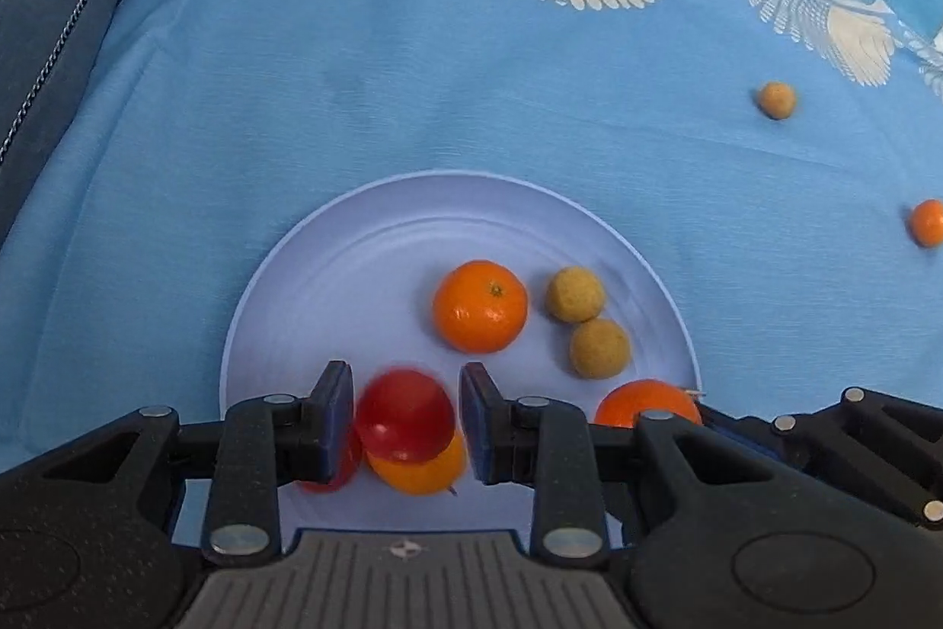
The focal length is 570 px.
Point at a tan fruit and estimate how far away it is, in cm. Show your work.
Position in the image: (576, 298)
Edges: (546, 294), (605, 294)
Size in the image = 605 - 546 = 59 px
True size ≈ 2.6 cm
Depth = focal length * true size / size in the image = 570 * 2.6 / 59 = 25.1 cm
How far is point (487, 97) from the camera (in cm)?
31.0
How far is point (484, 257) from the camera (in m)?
0.251
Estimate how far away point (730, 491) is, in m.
0.064
